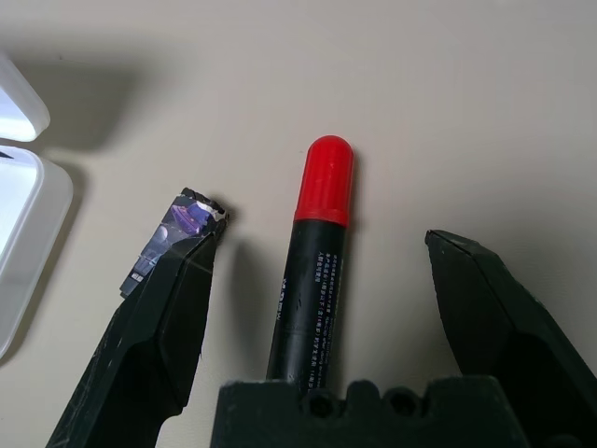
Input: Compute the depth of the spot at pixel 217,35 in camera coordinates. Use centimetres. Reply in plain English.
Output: The spot at pixel 217,35 lies at roughly 16.2 cm from the camera.
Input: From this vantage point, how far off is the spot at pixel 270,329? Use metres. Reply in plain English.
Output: The depth of the spot at pixel 270,329 is 0.118 m.
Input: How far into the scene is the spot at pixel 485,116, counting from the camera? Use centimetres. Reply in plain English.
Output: From the lens, the spot at pixel 485,116 is about 12.8 cm away.
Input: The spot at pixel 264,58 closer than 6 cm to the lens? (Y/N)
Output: N
